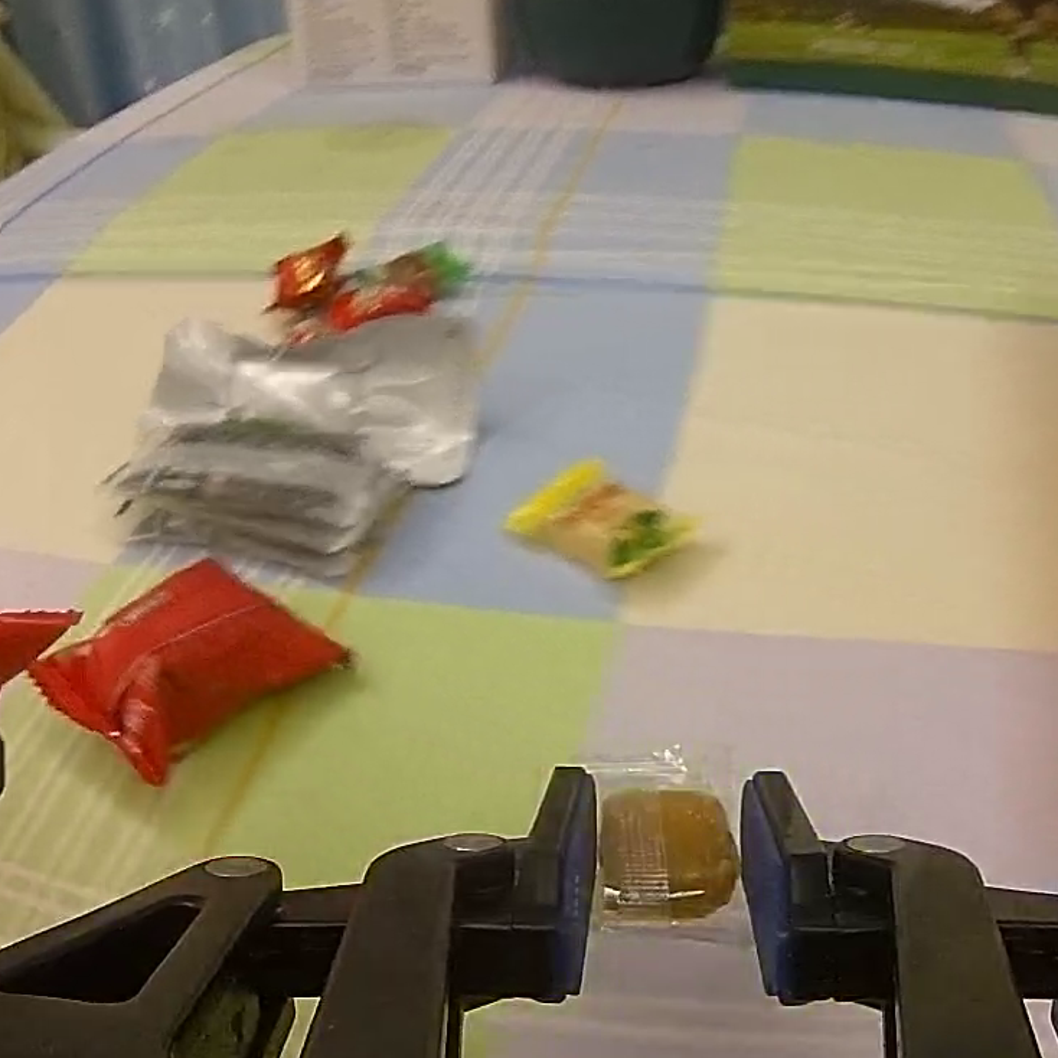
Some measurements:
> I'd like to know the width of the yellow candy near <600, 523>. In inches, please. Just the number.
1.0
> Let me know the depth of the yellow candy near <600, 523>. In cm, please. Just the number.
27.3
